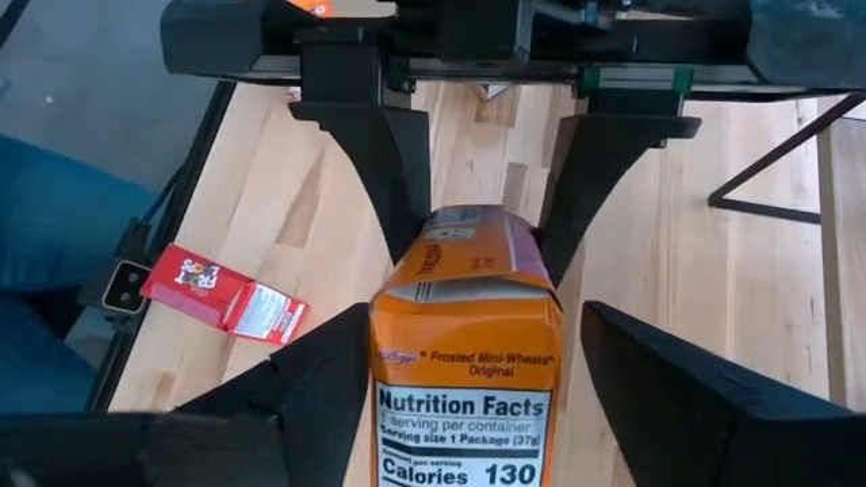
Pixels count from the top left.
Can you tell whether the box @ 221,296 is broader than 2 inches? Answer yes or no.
no
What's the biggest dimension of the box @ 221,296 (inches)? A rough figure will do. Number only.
5
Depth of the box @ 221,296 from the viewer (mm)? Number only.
295
